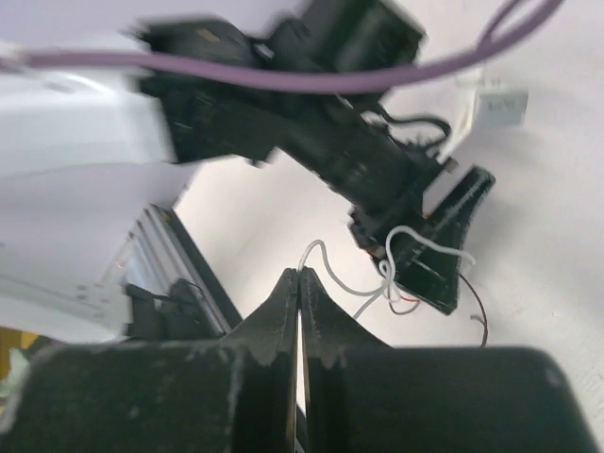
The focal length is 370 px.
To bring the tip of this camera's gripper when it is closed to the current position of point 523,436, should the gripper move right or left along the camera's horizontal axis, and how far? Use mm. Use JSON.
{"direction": "right", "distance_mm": 19}

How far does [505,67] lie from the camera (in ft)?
1.220

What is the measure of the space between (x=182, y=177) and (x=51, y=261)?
11.29 inches

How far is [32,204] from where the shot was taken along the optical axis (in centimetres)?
60.5

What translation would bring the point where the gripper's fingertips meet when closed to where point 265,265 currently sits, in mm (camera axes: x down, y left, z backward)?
(28, 49, -344)

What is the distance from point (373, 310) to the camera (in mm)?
385

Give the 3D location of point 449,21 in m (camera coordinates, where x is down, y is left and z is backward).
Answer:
(-0.246, -0.172, -0.427)

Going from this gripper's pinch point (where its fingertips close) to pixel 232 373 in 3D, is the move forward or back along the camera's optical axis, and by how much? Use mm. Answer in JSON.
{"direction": "back", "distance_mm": 117}

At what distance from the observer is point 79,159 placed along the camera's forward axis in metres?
0.205

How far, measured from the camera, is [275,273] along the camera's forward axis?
479 millimetres

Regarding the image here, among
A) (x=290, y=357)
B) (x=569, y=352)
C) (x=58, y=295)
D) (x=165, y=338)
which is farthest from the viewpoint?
(x=165, y=338)

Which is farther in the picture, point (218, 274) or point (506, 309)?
point (218, 274)

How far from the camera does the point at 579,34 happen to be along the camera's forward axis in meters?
0.339

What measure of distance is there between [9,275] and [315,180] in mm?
331

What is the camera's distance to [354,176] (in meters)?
0.257

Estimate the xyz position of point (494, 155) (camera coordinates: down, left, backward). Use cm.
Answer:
(-7.4, -18.6, -35.5)

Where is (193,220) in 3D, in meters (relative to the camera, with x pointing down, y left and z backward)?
(-0.019, 0.185, -0.622)

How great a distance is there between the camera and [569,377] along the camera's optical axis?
276mm

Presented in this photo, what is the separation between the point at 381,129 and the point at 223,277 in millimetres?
353

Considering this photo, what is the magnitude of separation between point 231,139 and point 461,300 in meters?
0.251

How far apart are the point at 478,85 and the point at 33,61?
26.2 centimetres

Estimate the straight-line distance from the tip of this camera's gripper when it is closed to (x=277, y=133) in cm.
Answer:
11.0

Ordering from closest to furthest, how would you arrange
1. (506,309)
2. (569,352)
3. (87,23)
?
(569,352) < (506,309) < (87,23)

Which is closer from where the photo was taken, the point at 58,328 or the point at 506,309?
the point at 506,309

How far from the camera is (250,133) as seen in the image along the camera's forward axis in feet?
0.721

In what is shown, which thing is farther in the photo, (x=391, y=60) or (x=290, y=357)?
(x=391, y=60)

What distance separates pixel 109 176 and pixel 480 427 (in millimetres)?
726
